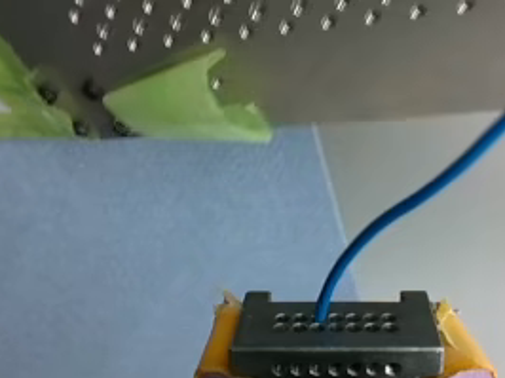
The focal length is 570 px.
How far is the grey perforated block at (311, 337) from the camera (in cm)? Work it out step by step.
Physical size ≈ 4.0 cm
Endpoints: (234, 337), (439, 337)
Size in pixels = 439 − 234 = 205 px
Depth = focal length × physical size ÷ size in pixels = 570 × 4.0 ÷ 205 = 11.1 cm
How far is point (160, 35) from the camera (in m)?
0.282
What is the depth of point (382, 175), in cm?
38.1
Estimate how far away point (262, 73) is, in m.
0.295
